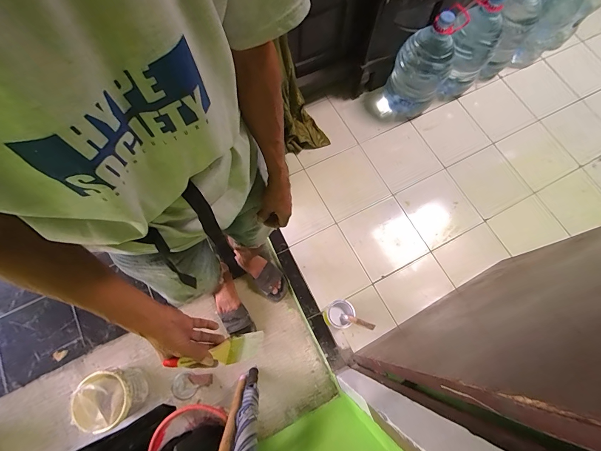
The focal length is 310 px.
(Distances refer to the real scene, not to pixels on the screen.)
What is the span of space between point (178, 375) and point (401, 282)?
986mm

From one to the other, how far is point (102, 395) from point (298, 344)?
0.69m

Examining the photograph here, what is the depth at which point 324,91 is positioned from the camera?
1.60 meters

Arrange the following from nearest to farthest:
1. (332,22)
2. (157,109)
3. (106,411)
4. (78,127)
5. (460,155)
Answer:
(78,127)
(157,109)
(106,411)
(332,22)
(460,155)

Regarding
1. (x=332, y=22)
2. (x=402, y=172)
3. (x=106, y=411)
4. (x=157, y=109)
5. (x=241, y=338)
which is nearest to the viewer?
(x=157, y=109)

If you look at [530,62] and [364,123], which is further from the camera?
[530,62]

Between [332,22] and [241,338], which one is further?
[332,22]

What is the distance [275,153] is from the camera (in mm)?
525

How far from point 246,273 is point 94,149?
115.4 cm

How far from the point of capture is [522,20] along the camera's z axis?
4.908ft

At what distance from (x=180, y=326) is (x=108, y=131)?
38.8cm

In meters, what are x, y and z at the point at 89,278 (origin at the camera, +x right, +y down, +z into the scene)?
(-0.278, 0.070, 0.412)

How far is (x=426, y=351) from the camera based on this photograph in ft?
3.74

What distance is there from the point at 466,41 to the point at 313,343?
4.829ft

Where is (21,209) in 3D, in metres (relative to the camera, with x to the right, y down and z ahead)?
(-0.221, -0.013, 0.247)

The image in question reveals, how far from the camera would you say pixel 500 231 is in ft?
5.00

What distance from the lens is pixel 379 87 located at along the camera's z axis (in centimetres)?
163.3

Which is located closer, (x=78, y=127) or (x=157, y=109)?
(x=78, y=127)

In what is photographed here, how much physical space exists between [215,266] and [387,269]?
82.8 cm

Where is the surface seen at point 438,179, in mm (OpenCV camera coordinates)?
(661, -219, 1498)

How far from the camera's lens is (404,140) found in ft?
5.20

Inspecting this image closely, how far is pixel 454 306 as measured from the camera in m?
1.18

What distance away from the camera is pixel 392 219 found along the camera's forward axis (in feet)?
4.74
